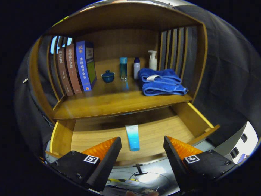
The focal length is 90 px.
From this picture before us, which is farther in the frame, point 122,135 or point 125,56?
point 125,56

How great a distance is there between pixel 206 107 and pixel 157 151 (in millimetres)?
741

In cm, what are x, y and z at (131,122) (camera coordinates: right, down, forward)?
(0.3, 10.9, 34.3)

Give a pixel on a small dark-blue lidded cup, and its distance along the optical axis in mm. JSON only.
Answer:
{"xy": [108, 76], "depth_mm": 410}

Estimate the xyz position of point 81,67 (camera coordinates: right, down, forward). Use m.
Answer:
(-0.208, -0.145, 0.306)

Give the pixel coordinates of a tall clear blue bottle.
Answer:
(123,68)

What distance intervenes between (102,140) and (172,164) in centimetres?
27.0

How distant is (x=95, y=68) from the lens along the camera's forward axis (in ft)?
1.544

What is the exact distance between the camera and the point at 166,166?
0.202 meters

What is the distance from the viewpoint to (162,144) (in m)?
0.246

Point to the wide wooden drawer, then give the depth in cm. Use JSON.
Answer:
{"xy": [198, 119], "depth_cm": 23.0}

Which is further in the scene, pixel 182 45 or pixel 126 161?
pixel 182 45

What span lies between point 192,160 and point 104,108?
26.0 cm

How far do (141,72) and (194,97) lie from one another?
23.8 centimetres

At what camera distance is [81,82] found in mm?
359

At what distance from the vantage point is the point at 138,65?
42.0cm

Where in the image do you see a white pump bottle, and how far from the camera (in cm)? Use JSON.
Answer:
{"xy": [153, 59], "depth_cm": 41.5}

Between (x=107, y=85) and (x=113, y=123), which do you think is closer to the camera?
(x=113, y=123)

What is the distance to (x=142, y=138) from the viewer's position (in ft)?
0.909

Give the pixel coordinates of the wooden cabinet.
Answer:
(120, 19)

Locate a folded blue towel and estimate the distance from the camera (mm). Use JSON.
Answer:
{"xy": [161, 81], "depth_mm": 295}

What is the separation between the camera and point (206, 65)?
49.9cm

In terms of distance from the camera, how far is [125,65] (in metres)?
0.409
